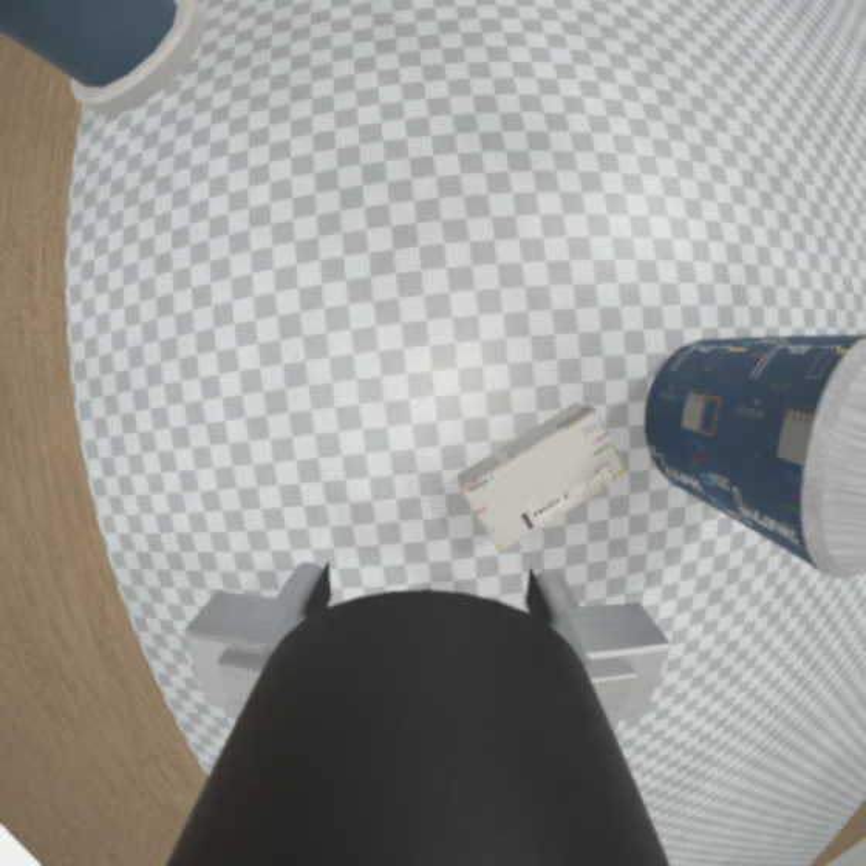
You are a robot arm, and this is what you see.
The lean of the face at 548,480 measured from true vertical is 90°.
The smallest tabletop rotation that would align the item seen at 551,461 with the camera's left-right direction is 32°.
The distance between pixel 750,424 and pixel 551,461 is 7.7 cm.
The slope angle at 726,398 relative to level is 90°.
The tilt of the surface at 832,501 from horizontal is 0°.
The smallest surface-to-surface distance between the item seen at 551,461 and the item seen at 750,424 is 2.0 cm.
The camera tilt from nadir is 9°.
